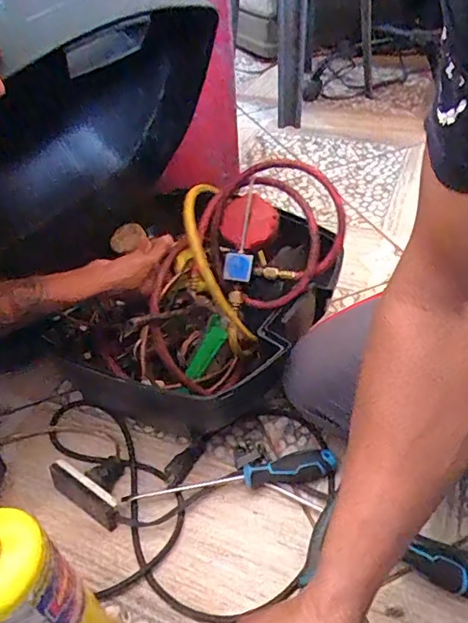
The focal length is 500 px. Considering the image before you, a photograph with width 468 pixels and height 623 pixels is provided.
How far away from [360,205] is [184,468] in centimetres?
69.3

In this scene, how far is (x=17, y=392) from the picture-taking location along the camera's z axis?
756mm

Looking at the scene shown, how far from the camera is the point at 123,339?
0.718 m

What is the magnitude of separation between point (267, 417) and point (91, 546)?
266mm

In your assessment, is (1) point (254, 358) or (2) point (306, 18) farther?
(2) point (306, 18)

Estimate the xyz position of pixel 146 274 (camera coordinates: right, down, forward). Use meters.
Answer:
(-0.103, -0.044, 0.585)

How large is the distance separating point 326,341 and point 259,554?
24.9cm

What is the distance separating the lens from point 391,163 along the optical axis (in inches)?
46.55

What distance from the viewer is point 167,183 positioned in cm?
85.3

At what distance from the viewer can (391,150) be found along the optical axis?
4.015 ft

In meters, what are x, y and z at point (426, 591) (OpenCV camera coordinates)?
(0.200, 0.291, 0.521)

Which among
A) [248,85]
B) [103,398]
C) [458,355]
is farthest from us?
[248,85]

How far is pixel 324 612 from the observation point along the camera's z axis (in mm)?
362

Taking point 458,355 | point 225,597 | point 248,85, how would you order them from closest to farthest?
point 458,355 < point 225,597 < point 248,85

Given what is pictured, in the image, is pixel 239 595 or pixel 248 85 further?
pixel 248 85

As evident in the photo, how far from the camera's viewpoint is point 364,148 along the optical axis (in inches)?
48.24

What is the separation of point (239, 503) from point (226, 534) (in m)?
0.038

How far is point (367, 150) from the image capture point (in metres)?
1.221

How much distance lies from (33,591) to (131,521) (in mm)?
261

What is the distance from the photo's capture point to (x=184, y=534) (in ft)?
1.878

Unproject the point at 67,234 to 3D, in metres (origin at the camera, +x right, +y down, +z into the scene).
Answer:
(-0.278, -0.130, 0.827)

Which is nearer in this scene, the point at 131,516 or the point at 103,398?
the point at 131,516

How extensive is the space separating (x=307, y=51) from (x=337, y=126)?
22.5cm
